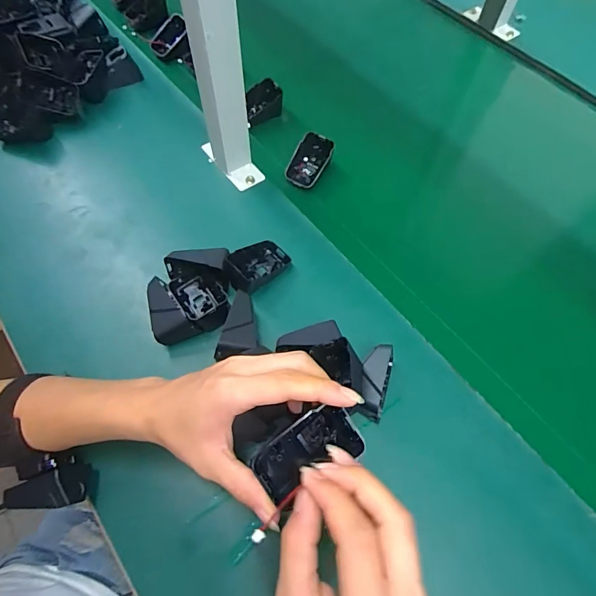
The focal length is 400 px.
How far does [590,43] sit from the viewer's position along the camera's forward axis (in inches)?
28.14

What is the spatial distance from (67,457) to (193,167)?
0.378 metres

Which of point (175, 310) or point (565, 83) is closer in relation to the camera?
point (175, 310)

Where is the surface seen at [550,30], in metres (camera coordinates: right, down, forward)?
(0.465, -0.494, 0.738)

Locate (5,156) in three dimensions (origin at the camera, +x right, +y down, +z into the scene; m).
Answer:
(-0.382, -0.185, 0.524)

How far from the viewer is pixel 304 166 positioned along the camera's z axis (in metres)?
0.543

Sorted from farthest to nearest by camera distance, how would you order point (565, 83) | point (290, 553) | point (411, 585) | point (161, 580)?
point (565, 83) → point (161, 580) → point (290, 553) → point (411, 585)

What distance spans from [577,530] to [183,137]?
24.90 inches

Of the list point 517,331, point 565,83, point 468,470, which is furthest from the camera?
point 565,83

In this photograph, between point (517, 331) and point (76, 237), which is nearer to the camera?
point (76, 237)

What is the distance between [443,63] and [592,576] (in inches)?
28.89

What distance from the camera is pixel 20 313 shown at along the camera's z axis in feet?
1.457

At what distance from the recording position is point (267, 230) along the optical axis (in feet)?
1.637

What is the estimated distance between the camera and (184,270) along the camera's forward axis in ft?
1.436

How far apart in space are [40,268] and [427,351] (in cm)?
44.5

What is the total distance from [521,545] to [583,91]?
686 millimetres

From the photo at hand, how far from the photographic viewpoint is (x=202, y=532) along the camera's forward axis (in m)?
0.341

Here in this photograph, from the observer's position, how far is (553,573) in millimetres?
343

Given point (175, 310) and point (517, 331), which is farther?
point (517, 331)

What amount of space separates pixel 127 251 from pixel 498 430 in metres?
0.446

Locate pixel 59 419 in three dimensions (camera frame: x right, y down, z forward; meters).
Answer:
(-0.184, 0.094, 0.308)

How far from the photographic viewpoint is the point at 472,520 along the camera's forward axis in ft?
1.204

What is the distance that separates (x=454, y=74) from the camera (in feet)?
2.255
